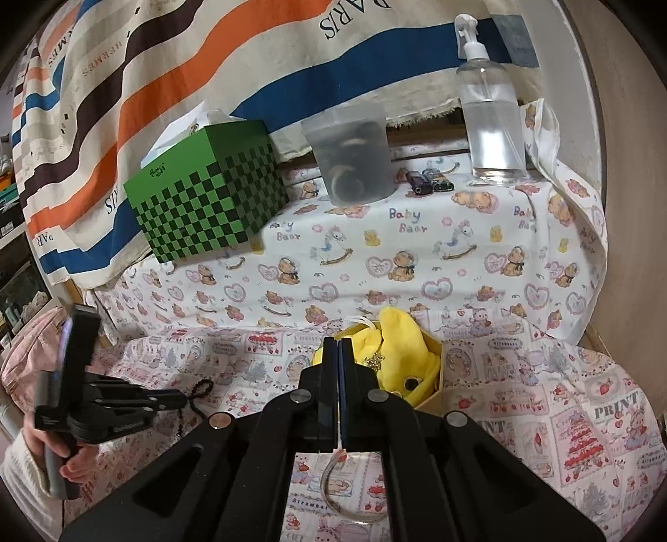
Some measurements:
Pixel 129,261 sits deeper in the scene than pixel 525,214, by 17.4 cm.
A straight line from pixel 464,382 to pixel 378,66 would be 35.0 cm long.
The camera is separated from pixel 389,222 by 24.4 cm.
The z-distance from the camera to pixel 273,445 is 5.6 cm.
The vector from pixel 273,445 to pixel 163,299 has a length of 45.0 cm.
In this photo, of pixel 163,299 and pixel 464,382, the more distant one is pixel 163,299.
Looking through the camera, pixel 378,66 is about 21.9 cm away.
